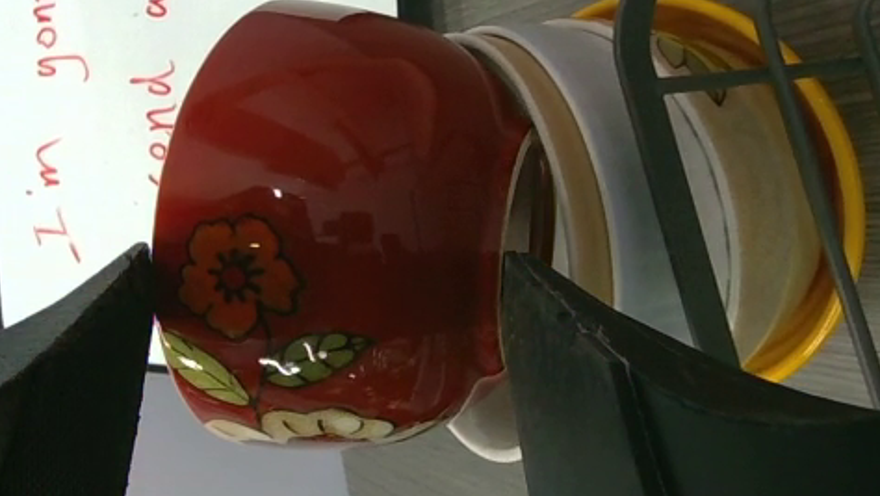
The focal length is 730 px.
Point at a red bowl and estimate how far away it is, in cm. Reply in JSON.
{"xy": [346, 147], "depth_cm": 13.2}
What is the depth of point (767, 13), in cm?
16.2
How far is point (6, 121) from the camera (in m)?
0.46
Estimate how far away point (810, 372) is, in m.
0.24
